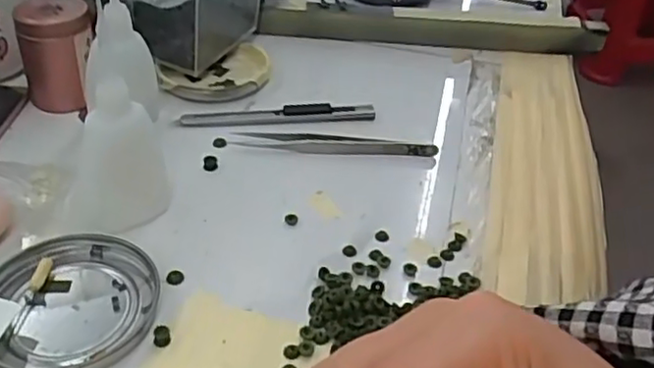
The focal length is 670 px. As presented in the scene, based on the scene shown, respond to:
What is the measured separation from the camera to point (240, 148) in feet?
1.359

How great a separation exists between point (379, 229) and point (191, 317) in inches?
4.43

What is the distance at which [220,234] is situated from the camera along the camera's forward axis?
0.356 meters

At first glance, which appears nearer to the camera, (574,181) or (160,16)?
(574,181)

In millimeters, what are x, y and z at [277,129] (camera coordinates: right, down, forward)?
(-32, -35, 427)

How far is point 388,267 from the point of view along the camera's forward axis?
34.3 centimetres

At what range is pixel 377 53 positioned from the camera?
0.538 metres

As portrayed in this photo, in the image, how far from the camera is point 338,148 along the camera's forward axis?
0.414 meters

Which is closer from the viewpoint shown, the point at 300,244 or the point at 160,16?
the point at 300,244

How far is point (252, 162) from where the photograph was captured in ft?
1.338

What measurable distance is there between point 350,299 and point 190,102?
19.9cm

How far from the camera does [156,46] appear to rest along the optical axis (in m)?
0.484

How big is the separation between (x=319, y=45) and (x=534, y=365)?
40.5 centimetres

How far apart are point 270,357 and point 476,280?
11.0 centimetres

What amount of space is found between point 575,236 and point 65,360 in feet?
0.851

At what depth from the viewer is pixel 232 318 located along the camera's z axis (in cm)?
31.3

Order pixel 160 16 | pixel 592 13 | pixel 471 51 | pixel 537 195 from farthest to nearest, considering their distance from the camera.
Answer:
pixel 592 13
pixel 471 51
pixel 160 16
pixel 537 195

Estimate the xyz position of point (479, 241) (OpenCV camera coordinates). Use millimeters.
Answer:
(81, 31, 361)

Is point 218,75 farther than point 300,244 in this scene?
Yes

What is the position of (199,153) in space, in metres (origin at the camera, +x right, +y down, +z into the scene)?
(-0.077, -0.018, 0.402)

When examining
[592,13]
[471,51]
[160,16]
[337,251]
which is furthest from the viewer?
[592,13]

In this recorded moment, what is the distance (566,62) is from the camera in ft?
1.751

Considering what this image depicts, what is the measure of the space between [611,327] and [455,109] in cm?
27.3
